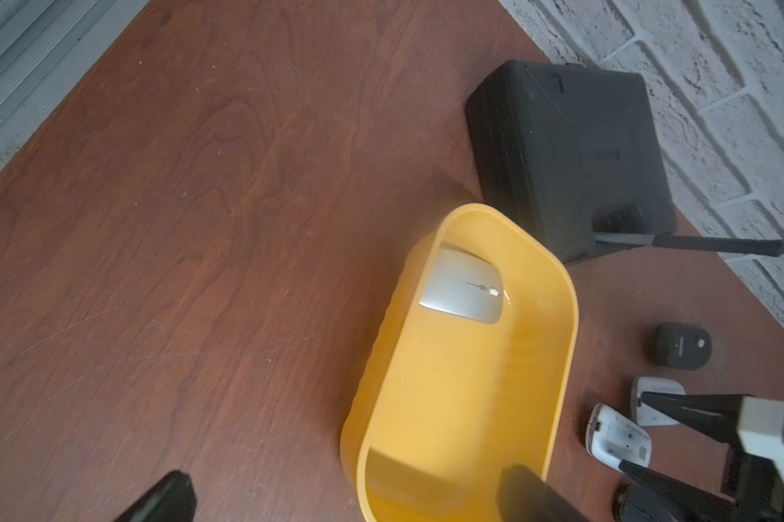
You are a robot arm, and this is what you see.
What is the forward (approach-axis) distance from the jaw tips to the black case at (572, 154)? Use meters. ~0.288m
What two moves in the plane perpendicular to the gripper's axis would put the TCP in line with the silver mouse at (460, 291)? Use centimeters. right 10.1cm, down 4.5cm
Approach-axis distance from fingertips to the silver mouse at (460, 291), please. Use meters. ~0.203m
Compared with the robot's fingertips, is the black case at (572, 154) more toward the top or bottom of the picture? top
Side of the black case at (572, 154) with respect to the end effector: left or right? right
